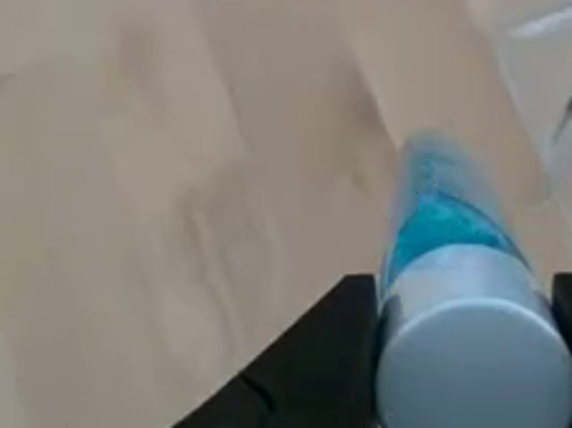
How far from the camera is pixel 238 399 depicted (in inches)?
2.79

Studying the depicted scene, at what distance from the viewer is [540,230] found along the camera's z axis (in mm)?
266

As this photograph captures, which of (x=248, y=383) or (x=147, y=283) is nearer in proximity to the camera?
(x=248, y=383)

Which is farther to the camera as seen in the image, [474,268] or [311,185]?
[311,185]

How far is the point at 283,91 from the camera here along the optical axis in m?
0.288

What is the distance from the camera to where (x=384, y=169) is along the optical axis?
27.6cm

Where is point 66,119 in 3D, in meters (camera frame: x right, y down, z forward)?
(-0.075, -0.033, 0.291)

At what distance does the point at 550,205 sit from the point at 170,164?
131 millimetres

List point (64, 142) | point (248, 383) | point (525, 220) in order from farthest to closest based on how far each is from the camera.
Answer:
point (64, 142) → point (525, 220) → point (248, 383)

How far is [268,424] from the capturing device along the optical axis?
6.6 cm

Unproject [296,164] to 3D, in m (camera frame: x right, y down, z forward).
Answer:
(0.004, -0.017, 0.280)

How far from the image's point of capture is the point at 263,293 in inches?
10.53

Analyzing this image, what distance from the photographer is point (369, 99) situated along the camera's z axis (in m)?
0.284

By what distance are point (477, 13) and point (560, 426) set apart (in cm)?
23.1

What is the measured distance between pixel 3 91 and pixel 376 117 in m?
0.132

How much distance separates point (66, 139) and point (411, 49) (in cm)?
12.6

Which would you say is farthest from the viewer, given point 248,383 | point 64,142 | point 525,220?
point 64,142

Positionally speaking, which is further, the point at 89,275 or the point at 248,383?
the point at 89,275

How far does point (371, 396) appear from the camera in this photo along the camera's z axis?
8.6 centimetres

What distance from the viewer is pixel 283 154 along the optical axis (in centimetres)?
28.1

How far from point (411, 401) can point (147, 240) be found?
199mm

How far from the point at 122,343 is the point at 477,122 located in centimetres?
14.0

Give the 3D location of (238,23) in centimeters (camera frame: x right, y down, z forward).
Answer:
(-1.7, -7.0, 29.7)
